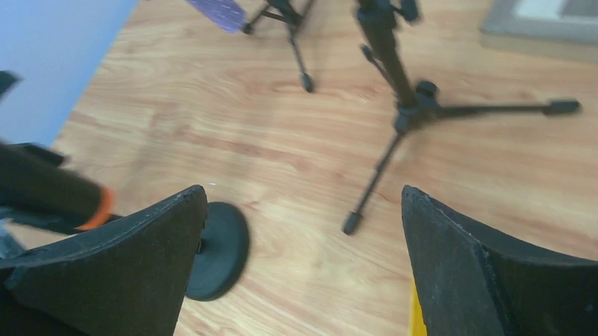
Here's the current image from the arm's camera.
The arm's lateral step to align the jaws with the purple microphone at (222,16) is 10.5 centimeters left.
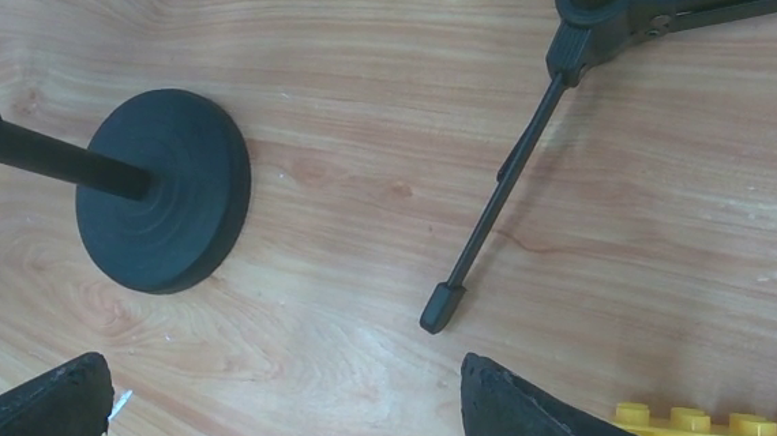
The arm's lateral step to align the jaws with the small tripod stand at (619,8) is 10.4 centimeters right.
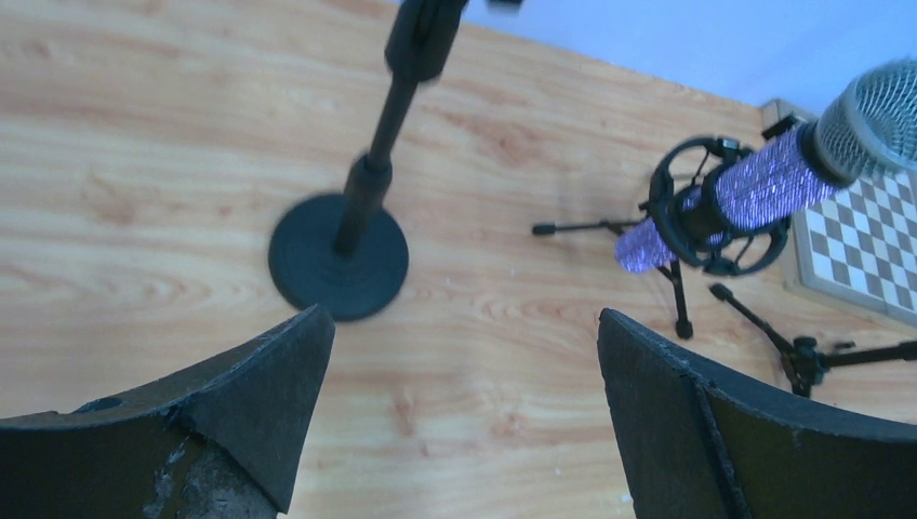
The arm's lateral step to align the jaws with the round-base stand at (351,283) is 8.8 centimeters left.
